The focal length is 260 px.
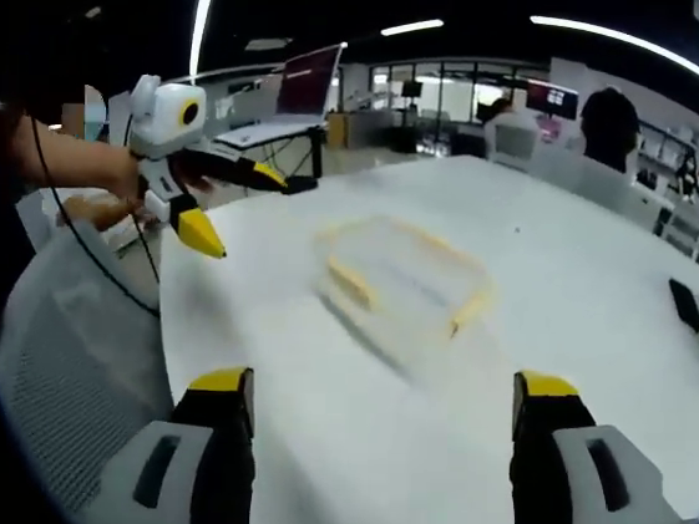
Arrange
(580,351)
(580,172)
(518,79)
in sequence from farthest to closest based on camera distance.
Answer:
(518,79) → (580,172) → (580,351)

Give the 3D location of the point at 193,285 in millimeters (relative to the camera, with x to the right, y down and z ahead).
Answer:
(-223, 34, 329)

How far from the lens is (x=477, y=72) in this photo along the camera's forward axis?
4.05 meters

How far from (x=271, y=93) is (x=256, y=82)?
47.0cm

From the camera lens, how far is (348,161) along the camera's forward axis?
387.7 cm

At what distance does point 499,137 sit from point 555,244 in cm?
199.7

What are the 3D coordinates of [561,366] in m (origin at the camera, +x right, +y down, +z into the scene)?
(0.213, 0.111, 0.190)

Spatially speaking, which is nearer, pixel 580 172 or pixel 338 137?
pixel 580 172

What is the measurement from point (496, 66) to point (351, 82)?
3.21 metres

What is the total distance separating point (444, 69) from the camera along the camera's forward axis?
4.32 m

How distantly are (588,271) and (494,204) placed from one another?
0.934 ft

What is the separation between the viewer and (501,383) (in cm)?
19.2

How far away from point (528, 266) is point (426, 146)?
489.6cm

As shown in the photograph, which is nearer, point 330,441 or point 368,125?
point 330,441

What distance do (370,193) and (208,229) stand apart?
17.71 inches

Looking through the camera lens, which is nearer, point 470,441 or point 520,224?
point 470,441

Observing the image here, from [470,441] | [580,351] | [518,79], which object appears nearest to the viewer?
[470,441]

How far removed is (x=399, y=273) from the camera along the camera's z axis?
33.8cm

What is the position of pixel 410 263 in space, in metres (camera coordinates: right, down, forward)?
(0.084, 0.002, 0.356)

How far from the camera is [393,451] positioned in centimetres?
15.7

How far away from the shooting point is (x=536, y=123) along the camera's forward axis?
1.64m

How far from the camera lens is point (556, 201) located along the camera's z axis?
59.9 centimetres

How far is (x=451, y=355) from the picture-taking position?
22.7cm
